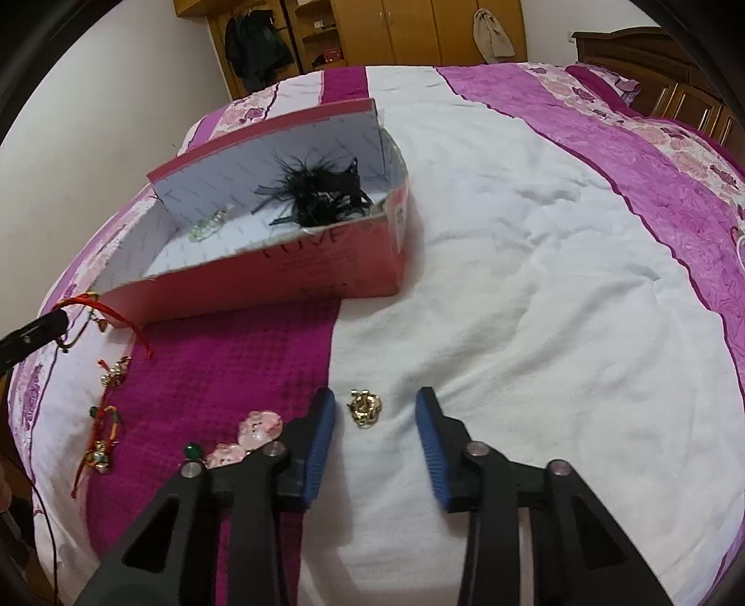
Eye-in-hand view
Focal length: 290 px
Suppose the left side of the image were blacked out. Would the part of the box at column 159, row 274 be hidden? -> yes
In a top-bottom mirrored copy of this photo, which side shows the box at column 159, row 274, left or right? -> left
